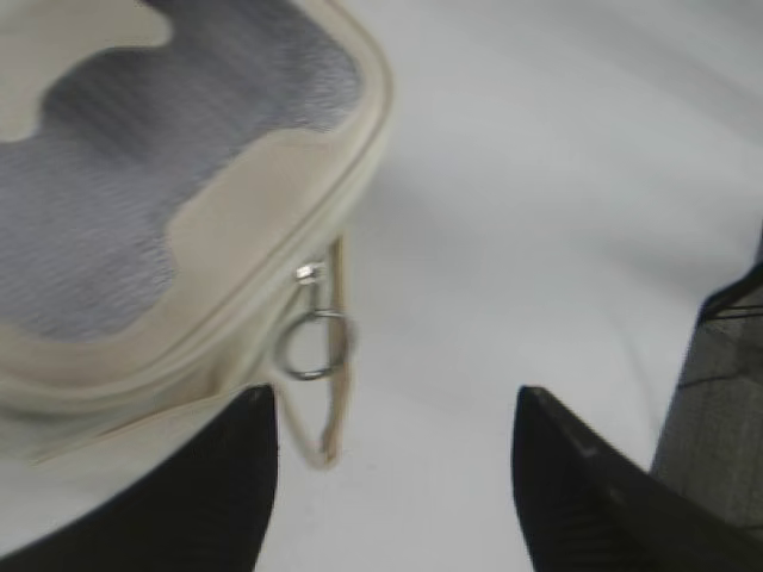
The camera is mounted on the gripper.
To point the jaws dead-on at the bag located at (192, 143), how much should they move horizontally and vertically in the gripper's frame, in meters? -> left 0.059 metres / up 0.047 metres
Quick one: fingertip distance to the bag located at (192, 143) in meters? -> 0.108 metres
